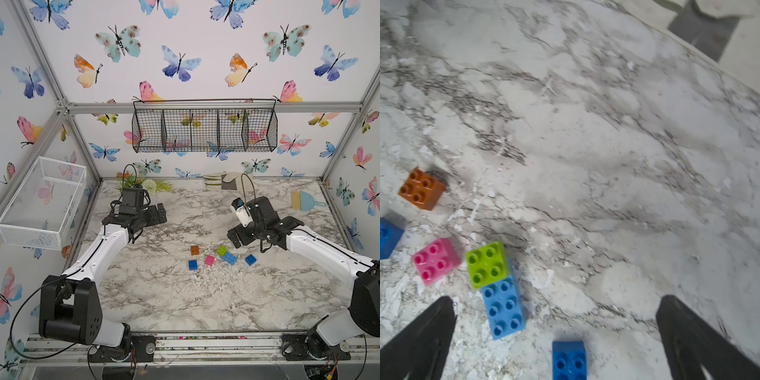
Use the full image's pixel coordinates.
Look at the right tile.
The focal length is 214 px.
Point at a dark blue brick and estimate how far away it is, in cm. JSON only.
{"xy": [569, 360], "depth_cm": 19.4}
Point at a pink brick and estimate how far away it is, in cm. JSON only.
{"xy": [435, 260], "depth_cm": 20.9}
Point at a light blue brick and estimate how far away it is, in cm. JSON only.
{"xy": [503, 307], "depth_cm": 20.2}
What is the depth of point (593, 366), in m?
0.210
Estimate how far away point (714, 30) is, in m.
0.281
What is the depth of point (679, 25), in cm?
28.4
